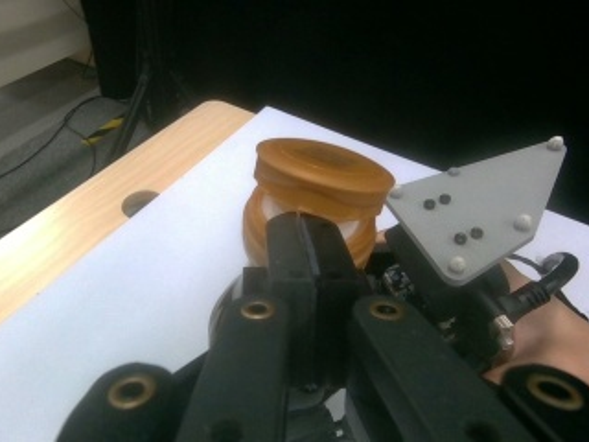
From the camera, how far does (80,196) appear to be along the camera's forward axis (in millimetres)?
450

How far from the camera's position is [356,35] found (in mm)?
906

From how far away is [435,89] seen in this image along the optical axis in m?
0.88

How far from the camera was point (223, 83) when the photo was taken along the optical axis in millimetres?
1241

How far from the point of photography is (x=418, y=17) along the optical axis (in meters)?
0.82

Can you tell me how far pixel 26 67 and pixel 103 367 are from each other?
151.6 centimetres

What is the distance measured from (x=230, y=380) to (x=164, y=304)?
12.43 inches

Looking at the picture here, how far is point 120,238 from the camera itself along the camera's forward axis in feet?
1.28

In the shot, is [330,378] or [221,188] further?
[221,188]

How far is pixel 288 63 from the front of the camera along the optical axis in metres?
1.04

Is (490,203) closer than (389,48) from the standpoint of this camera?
Yes

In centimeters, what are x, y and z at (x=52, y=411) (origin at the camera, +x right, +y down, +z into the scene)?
(-17.6, 13.9, 27.4)

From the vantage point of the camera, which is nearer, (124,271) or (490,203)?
(490,203)

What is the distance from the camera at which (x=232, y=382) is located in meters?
0.06

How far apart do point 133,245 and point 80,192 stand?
130mm

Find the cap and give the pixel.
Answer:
[321,188]

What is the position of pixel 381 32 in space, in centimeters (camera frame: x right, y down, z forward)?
(18.5, -40.5, 87.4)

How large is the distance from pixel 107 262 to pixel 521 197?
340mm
